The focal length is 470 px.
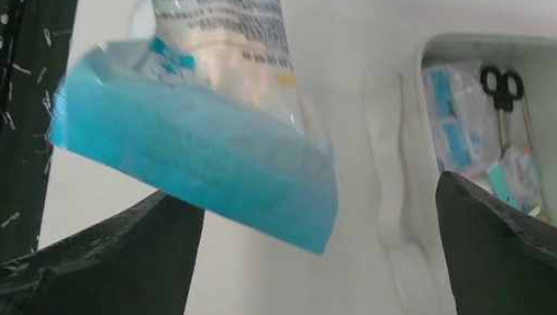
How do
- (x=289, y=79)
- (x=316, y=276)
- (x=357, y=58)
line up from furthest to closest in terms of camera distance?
(x=357, y=58), (x=316, y=276), (x=289, y=79)

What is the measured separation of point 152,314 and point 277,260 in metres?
0.28

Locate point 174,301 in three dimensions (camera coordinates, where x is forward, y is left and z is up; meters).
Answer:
(0.123, 0.026, -0.036)

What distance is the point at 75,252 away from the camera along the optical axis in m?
0.09

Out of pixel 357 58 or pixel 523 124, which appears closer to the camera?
pixel 357 58

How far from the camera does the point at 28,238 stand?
336mm

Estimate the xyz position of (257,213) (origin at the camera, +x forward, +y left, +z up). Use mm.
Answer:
(132, 5, -15)

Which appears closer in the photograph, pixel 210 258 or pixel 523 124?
pixel 210 258

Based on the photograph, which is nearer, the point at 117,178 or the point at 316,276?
the point at 117,178

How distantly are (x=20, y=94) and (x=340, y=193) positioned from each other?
0.856 feet

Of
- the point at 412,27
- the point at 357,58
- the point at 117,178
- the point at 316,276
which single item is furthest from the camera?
the point at 412,27

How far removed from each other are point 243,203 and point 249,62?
42mm

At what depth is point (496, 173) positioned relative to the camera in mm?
438

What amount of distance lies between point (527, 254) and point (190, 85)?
90 mm

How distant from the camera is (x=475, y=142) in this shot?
0.43 m

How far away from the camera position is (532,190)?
0.47m

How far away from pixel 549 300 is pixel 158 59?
10.7cm

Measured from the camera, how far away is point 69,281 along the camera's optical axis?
0.250ft

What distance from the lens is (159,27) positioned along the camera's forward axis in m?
0.14

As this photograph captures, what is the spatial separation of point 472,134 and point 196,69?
36.6 cm

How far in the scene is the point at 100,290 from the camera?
0.08 m

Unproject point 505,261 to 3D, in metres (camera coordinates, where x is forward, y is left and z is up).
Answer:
(0.092, -0.046, -0.021)

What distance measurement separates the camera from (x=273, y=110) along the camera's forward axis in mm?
136
